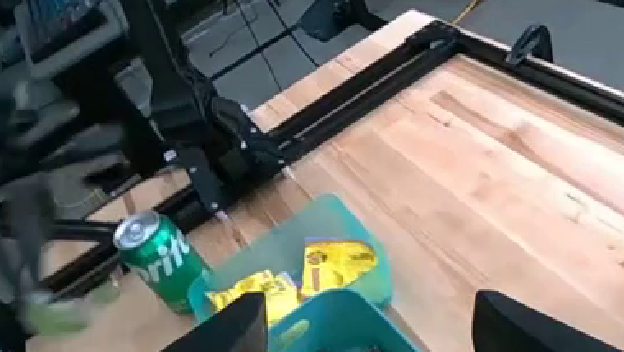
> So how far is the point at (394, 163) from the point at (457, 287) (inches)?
Roughly 8.3 in.
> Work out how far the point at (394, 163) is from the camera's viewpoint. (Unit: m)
Roughly 0.675 m.
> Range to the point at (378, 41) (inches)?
Close to 35.9 in.
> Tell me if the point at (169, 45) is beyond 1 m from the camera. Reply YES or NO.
NO
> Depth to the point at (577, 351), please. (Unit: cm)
The camera is 7.4 cm from the point at (577, 351).
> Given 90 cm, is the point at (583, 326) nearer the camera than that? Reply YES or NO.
YES
